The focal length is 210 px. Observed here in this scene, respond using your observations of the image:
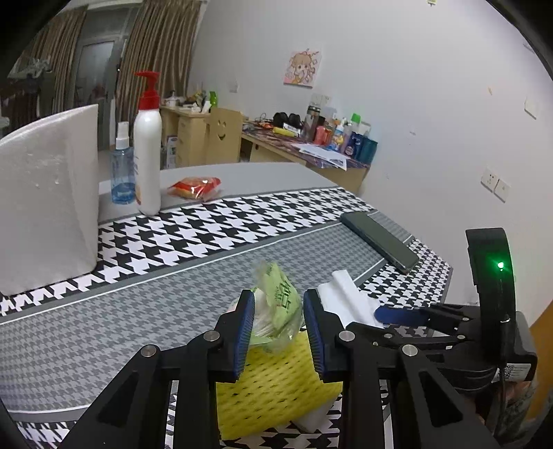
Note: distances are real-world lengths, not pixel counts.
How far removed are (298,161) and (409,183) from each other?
655 mm

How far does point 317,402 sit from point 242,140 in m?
1.141

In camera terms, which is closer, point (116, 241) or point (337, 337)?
point (337, 337)

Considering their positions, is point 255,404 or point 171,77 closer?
point 255,404

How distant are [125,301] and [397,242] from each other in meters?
0.416

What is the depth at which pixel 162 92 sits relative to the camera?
2.419 metres

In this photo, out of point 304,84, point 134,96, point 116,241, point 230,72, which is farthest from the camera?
point 134,96

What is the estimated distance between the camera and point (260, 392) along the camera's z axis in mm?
116

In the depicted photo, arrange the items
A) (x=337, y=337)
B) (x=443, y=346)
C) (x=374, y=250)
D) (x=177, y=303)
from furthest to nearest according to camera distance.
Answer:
1. (x=374, y=250)
2. (x=177, y=303)
3. (x=443, y=346)
4. (x=337, y=337)

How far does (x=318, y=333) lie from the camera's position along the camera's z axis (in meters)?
0.080

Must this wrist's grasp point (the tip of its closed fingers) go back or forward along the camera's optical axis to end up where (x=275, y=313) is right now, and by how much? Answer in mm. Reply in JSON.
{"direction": "back", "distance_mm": 26}

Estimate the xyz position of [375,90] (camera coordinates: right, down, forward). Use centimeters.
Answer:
(55.2, -85.2, 89.5)

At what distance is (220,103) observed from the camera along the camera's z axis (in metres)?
2.014

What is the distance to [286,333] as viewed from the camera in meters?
0.109

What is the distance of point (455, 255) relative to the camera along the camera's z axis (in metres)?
0.831

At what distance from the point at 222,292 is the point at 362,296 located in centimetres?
15.7

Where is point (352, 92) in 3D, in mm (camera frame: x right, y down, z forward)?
(445, -890, 1000)

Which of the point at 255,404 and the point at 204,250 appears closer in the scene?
the point at 255,404

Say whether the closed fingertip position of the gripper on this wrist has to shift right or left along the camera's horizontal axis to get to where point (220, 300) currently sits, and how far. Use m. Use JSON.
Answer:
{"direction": "left", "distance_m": 0.054}

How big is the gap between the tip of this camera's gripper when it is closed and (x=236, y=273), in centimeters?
10.3

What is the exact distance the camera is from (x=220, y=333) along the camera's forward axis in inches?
3.07

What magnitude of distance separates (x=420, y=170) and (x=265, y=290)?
1135mm

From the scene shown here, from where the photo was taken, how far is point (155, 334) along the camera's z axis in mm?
143

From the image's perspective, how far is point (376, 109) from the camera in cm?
93.6

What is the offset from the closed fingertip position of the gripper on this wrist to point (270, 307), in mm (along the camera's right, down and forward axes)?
(-4, 0, -24)

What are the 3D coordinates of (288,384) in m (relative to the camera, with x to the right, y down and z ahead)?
(0.007, 0.100, 0.124)

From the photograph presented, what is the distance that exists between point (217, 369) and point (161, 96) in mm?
3835
